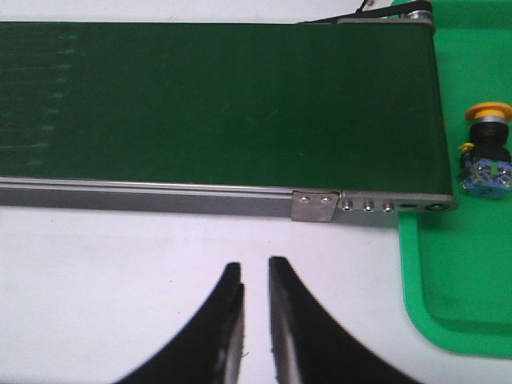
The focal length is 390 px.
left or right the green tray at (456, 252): right
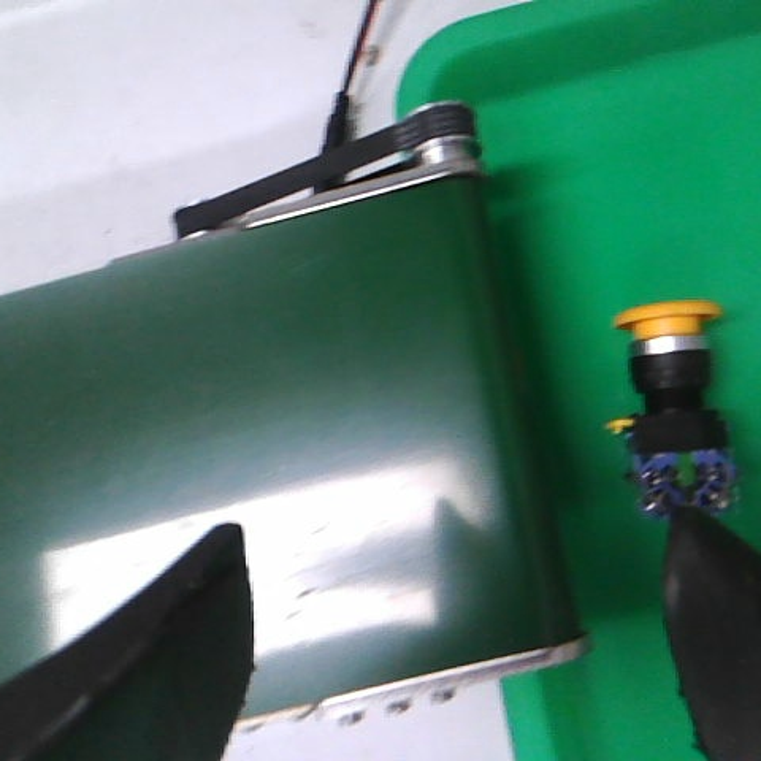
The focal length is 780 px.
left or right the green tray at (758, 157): right
